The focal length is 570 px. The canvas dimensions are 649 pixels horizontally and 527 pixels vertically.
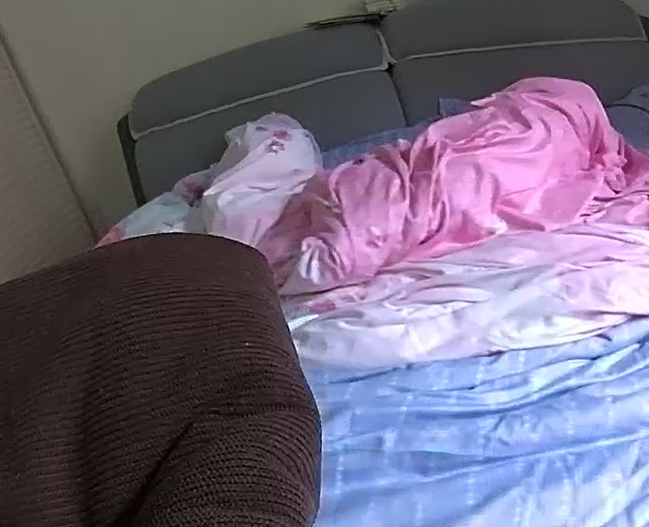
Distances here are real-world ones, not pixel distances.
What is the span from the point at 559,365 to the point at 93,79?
2.008m

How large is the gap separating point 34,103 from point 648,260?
223.4cm

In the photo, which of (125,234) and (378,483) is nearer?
(378,483)

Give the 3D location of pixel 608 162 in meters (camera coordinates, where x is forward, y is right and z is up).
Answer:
(1.009, 0.558, 0.225)

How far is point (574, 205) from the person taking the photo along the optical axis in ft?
2.912

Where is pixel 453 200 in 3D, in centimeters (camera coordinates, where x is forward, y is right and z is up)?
(85.1, 19.6, 10.1)

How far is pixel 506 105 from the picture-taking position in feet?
3.140

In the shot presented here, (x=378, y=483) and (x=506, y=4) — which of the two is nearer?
(x=378, y=483)

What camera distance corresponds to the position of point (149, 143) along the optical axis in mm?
1878

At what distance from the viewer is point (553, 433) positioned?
22.26 inches

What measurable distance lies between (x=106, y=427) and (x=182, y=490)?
0.028 meters

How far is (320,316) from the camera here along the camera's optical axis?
0.805 m

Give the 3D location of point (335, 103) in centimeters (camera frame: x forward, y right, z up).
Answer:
(174.0, 5.3, 49.9)

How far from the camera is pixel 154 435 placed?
113 millimetres

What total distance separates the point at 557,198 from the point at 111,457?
0.930 m

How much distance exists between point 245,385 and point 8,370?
6.0 cm

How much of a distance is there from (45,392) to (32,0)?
93.15 inches

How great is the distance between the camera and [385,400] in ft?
2.160

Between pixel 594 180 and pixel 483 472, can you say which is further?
pixel 594 180

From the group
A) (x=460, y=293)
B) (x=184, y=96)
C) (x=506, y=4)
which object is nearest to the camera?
(x=460, y=293)

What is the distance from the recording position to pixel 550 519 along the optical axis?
19.29 inches

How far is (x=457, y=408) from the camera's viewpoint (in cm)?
63.0

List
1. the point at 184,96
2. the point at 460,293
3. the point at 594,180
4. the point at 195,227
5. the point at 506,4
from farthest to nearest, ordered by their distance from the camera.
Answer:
1. the point at 184,96
2. the point at 506,4
3. the point at 195,227
4. the point at 594,180
5. the point at 460,293
